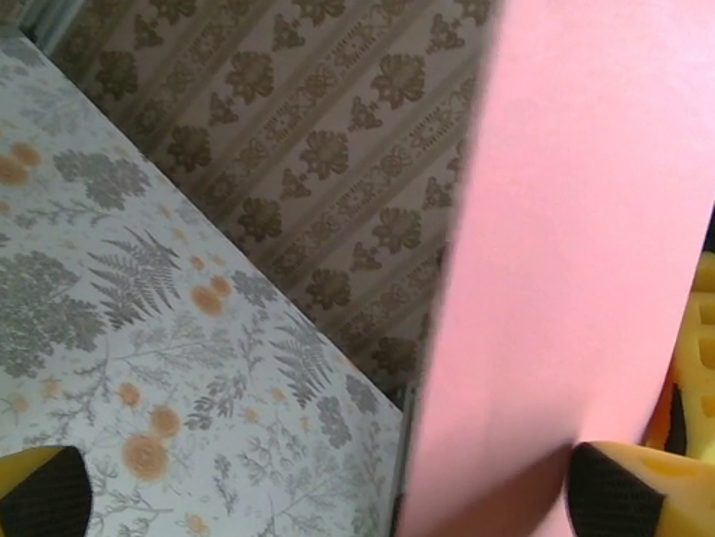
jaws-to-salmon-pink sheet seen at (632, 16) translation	Right: 4.5 centimetres, then up: 6.9 centimetres, then forward: 2.2 centimetres
